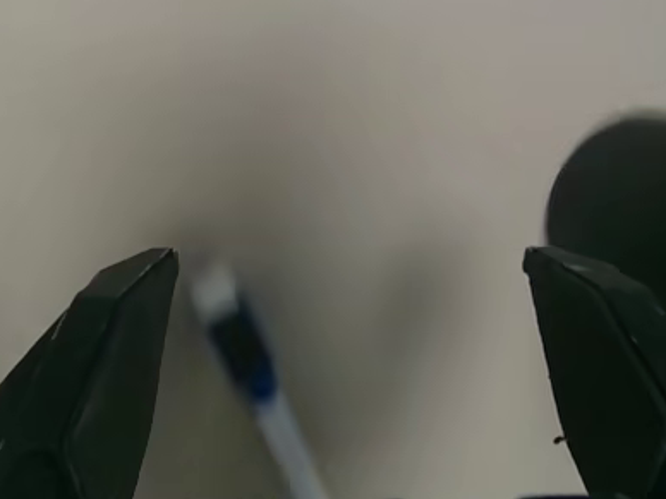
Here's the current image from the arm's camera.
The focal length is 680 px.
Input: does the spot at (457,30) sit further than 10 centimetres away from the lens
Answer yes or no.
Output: Yes.
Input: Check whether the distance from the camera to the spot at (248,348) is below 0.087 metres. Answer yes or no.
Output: No.
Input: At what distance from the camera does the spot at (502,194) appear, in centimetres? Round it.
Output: I'd estimate 20 centimetres.
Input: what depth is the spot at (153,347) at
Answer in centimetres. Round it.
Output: 11 centimetres or so.
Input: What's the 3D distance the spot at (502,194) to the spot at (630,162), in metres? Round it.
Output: Looks like 0.03 metres.
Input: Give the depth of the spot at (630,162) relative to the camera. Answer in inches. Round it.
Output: I'd say 7 inches.
